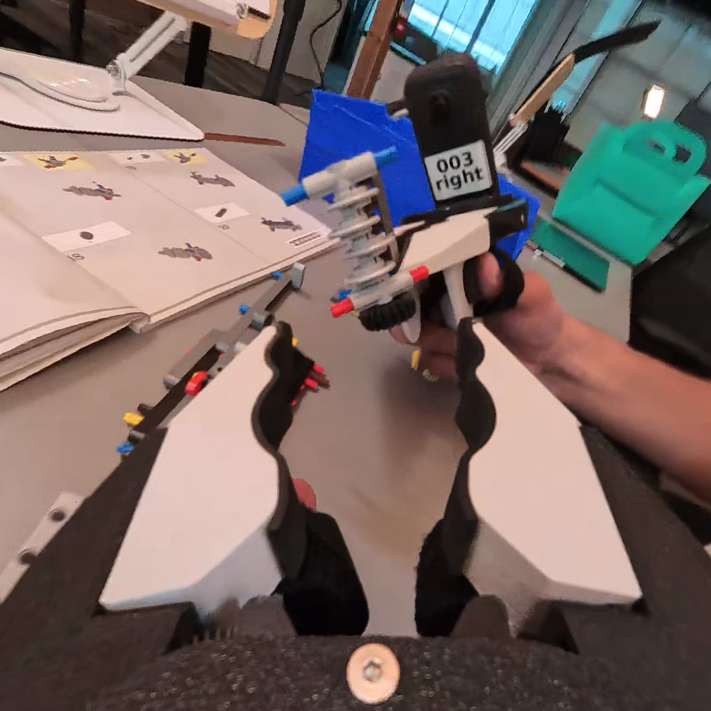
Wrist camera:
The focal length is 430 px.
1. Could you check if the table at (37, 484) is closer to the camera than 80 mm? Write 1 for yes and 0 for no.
0
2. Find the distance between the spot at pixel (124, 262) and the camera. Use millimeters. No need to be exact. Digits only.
291
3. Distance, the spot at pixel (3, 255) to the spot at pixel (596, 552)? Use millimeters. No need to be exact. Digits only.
297
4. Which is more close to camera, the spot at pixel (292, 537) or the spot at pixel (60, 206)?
spot at pixel (292, 537)
